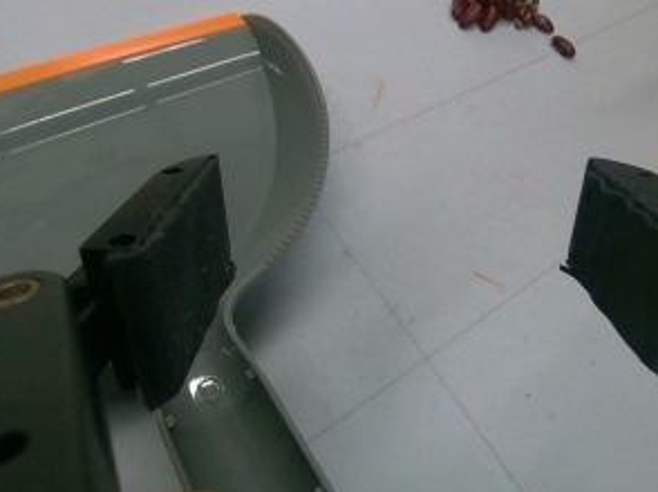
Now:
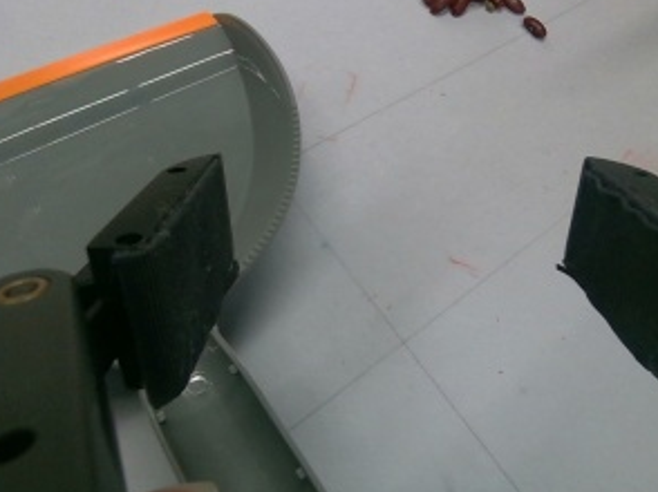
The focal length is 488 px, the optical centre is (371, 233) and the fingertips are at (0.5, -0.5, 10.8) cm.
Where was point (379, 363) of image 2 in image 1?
[400, 379]
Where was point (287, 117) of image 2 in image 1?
[315, 119]
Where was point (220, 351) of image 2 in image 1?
[237, 354]
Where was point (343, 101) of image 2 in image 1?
[369, 108]
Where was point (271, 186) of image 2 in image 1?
[294, 190]
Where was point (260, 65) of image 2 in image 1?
[287, 68]
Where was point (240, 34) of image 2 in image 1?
[268, 36]
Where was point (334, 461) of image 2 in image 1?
[350, 483]
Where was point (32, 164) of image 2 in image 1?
[35, 157]
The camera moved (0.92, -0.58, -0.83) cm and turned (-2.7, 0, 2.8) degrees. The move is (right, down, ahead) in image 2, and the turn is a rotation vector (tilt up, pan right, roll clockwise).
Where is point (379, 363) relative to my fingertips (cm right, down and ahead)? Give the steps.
Match in image 1: (400, 379)
Lens distortion: small
Without the rotation = (400, 379) rotated by (2.7, 0, -2.8) degrees = (406, 353)
Parallax in x = 406 − 379 = 27 px
Pixels from centre = 406 − 371 = 35 px
Depth = (focal length × move right − pixels from centre × move ahead) ÷ parallax = (488 × 0.92 − 35 × (-0.83)) ÷ 27 = (448.96 − (-29.05)) ÷ 27 = 478.01 ÷ 27 = 17.7 cm
Right of the camera = (x − centre x) × depth ÷ focal length = (379 − 371) × 17.7 ÷ 488 = 0.3 cm
Down from the camera = (y − centre y) × depth ÷ focal length = (363 − 233) × 17.7 ÷ 488 = 4.7 cm
From the fingertips = (right, down, depth) − fingertips = (0.3, 4.7, 17.7) − (0.5, -0.5, 10.8) = (-0.2, 5.2, 6.9) cm
If I closed now, would that point be between the fingertips? no
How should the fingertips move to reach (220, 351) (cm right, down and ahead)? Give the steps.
Match in image 1: (237, 354)
Lens distortion: small
Without the rotation = (237, 354) rotated by (2.7, 0, -2.8) degrees = (244, 336)
Parallax in x = 244 − 220 = 24 px
Pixels from centre = 244 − 371 = -127 px
Depth = (focal length × move right − pixels from centre × move ahead) ÷ parallax = (488 × 0.92 − (-127) × (-0.83)) ÷ 24 = (448.96 − 105.41) ÷ 24 = 343.55 ÷ 24 = 14.3 cm
Right of the camera = (x − centre x) × depth ÷ focal length = (220 − 371) × 14.3 ÷ 488 = -4.4 cm
Down from the camera = (y − centre y) × depth ÷ focal length = (351 − 233) × 14.3 ÷ 488 = 3.5 cm
From the fingertips = (right, down, depth) − fingertips = (-4.4, 3.5, 14.3) − (0.5, -0.5, 10.8) = (-4.9, 4.0, 3.5) cm
If I closed now, would that point be between the fingertips? no
